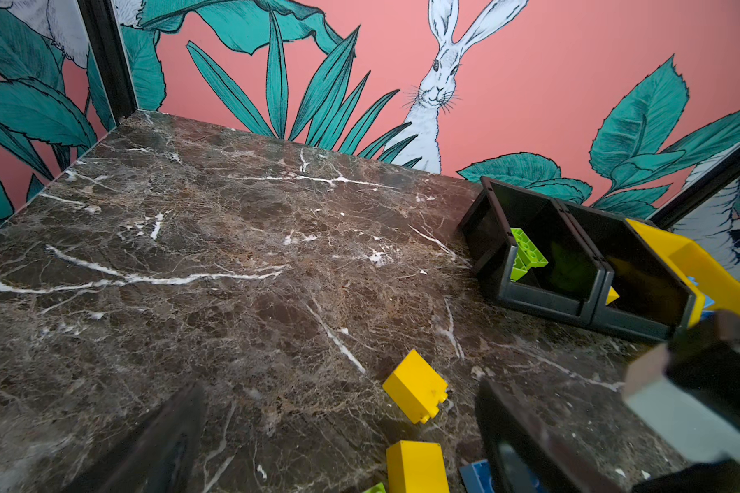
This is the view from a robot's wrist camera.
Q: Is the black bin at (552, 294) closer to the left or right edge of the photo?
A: right
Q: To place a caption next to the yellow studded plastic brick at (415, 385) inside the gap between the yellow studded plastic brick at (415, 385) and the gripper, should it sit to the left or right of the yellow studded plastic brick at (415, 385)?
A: left
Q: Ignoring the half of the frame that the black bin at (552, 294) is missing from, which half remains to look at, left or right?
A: right
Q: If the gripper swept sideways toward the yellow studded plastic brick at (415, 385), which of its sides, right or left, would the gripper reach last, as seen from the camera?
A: right
